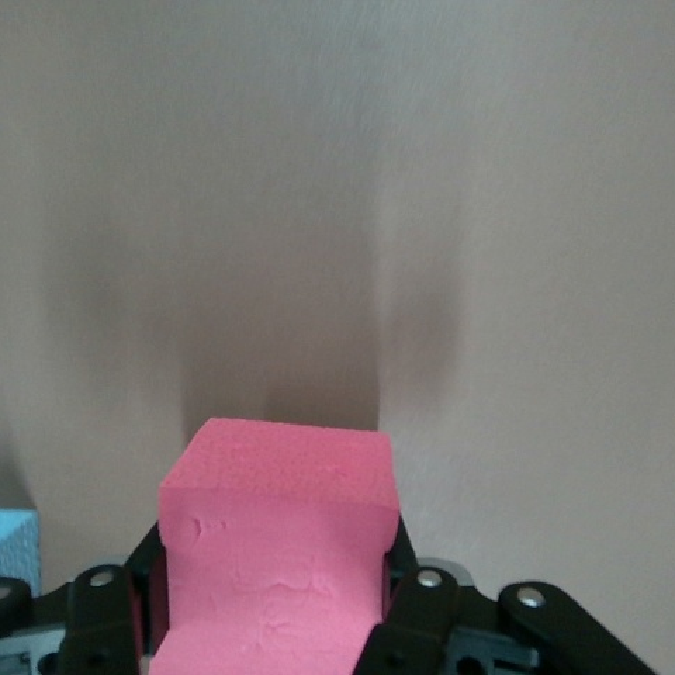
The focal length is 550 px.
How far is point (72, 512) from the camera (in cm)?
20.2
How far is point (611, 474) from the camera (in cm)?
19.5
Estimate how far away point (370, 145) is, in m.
0.183
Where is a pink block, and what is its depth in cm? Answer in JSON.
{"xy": [279, 513], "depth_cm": 12.7}
